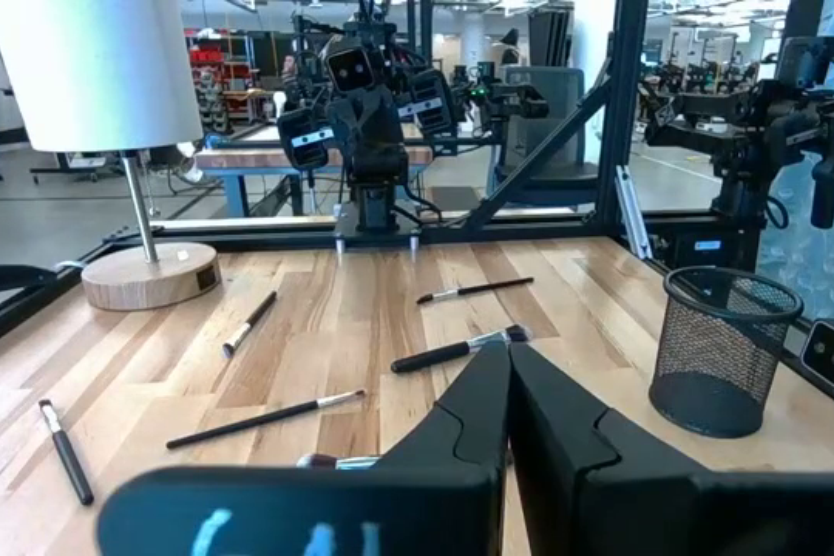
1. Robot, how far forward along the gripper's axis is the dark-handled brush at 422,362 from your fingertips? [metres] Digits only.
0.29
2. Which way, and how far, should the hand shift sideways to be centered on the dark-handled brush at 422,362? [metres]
0.05 to the left
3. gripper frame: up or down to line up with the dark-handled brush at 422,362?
down
